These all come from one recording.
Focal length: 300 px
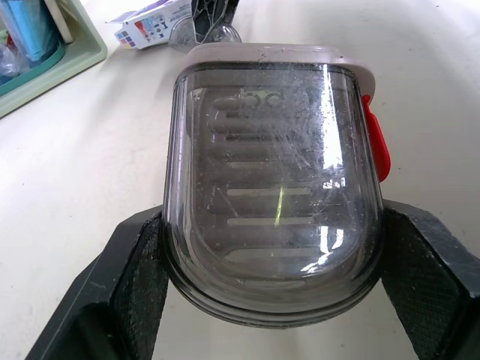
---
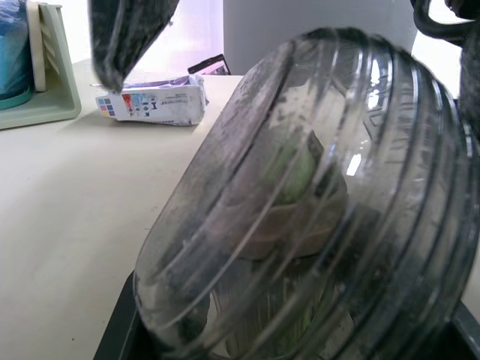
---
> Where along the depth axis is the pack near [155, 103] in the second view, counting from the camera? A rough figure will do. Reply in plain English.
It's 359 millimetres away.
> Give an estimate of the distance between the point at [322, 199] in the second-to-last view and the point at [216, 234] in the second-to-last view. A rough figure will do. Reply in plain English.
Looks like 31 millimetres.
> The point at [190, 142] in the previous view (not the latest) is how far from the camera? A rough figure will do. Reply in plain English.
The point at [190, 142] in the previous view (not the latest) sits about 89 millimetres away.
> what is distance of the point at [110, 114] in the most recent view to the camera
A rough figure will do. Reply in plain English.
That's 369 millimetres.
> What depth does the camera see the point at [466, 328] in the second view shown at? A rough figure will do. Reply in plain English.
Its depth is about 61 millimetres.
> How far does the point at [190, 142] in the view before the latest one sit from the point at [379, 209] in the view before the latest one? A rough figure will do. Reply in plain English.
Around 59 millimetres, point to point.
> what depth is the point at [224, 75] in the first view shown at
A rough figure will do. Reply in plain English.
Maybe 96 millimetres.
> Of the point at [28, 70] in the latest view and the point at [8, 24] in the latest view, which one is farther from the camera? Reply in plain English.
I think the point at [28, 70] in the latest view.
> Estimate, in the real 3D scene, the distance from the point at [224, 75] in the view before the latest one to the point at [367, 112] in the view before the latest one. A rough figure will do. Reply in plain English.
51 millimetres or so.
